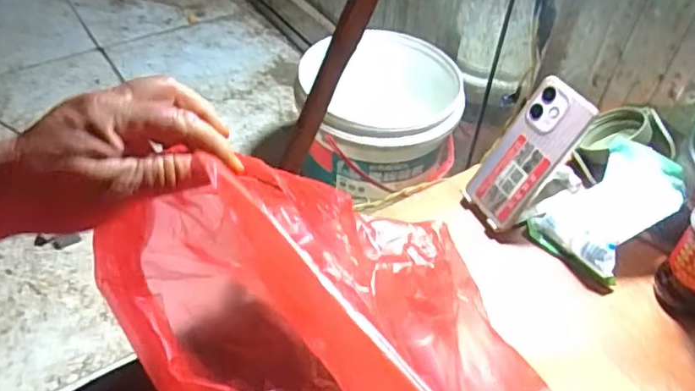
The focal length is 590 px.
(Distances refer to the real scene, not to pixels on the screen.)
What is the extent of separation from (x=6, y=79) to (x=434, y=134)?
0.86m

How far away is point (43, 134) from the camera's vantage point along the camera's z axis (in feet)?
0.99

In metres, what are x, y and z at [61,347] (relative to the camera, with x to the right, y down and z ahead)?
(-0.394, 0.209, 0.816)

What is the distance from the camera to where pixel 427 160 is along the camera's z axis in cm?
89.5

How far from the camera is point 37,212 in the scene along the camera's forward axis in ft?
0.99

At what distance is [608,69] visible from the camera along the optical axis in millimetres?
730

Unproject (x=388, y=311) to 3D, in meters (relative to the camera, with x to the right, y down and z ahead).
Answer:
(0.026, 0.072, 0.369)

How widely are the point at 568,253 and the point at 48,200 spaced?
510mm

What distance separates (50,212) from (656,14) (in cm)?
64.8

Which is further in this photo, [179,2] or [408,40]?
[179,2]

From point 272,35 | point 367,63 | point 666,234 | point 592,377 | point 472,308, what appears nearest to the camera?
point 472,308

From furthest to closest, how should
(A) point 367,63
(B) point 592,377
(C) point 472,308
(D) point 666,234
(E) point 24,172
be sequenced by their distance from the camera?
(A) point 367,63 > (D) point 666,234 > (B) point 592,377 > (C) point 472,308 > (E) point 24,172

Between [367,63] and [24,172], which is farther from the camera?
[367,63]

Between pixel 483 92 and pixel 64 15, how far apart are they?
92.4 centimetres

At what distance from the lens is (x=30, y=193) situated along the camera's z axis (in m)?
0.29

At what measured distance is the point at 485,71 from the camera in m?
0.88

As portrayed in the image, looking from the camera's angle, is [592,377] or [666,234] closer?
[592,377]

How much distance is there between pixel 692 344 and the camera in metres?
0.58

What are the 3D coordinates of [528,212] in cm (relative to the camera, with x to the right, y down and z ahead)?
(20.8, 1.9, 67.9)

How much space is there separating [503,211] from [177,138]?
0.42 m

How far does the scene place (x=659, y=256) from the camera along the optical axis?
0.63 meters

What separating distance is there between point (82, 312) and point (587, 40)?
791 millimetres

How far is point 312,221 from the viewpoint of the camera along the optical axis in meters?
0.34
